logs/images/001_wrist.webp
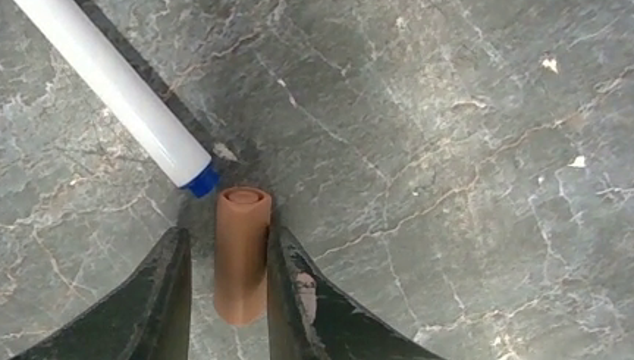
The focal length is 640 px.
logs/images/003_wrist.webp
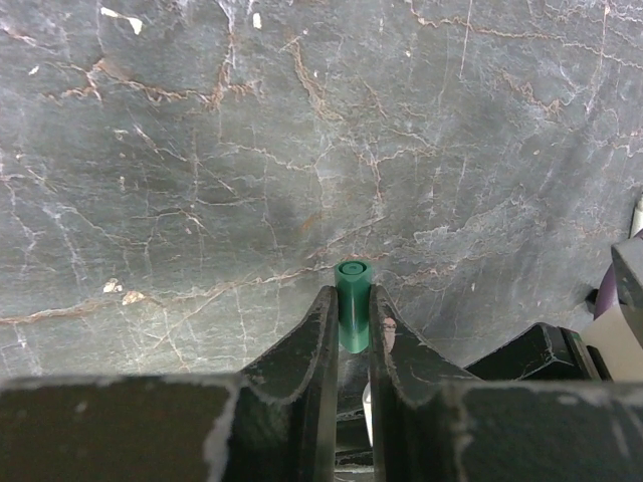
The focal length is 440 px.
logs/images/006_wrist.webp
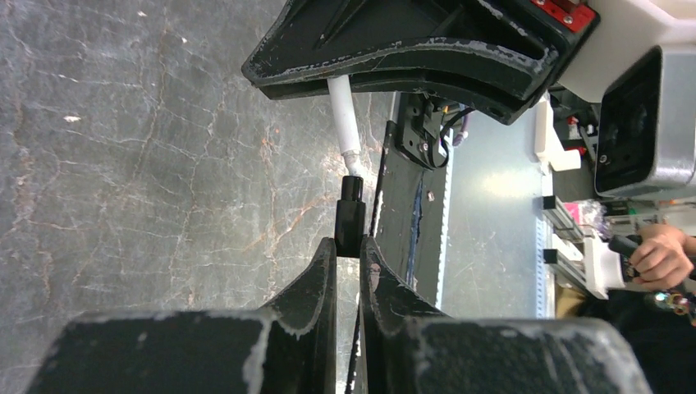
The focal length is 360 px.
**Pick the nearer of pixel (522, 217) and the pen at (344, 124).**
pen at (344, 124)

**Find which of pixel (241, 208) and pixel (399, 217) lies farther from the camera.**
pixel (399, 217)

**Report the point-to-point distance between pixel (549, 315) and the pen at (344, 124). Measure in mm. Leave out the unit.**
701

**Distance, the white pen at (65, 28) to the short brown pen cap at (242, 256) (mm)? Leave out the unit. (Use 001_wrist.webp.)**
61

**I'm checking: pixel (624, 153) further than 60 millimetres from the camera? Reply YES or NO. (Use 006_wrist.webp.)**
YES

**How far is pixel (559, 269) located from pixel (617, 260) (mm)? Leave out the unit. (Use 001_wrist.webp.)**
13

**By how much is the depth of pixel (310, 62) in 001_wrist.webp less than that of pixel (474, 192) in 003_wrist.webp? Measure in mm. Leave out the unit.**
57

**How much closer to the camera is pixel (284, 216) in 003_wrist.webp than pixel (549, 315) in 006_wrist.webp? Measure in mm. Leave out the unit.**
525

